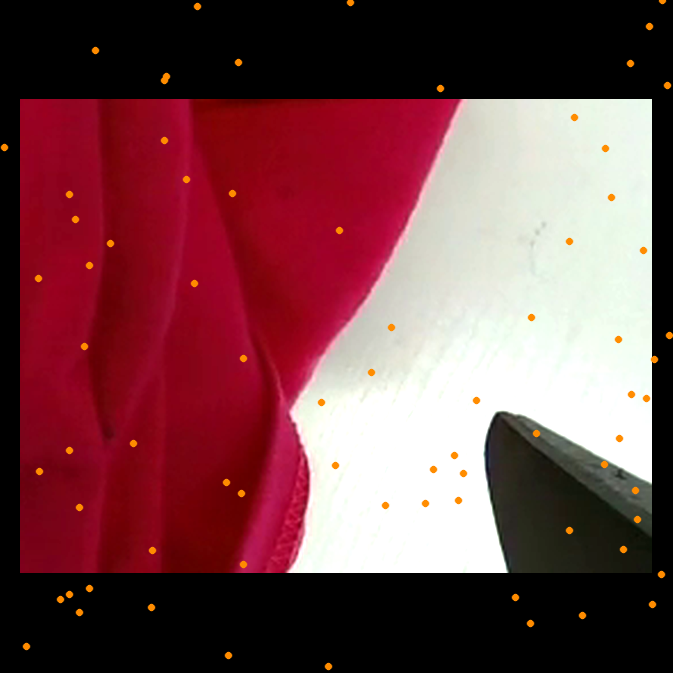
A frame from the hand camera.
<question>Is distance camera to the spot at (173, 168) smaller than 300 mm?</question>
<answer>yes</answer>
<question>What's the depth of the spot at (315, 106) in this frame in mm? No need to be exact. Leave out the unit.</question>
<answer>182</answer>
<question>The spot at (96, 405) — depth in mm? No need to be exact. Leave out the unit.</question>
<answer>143</answer>
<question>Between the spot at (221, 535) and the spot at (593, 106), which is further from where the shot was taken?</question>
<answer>spot at (593, 106)</answer>
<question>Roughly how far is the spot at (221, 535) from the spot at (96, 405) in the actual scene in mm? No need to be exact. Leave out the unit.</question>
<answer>40</answer>
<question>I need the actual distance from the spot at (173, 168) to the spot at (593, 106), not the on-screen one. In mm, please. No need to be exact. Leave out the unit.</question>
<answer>133</answer>
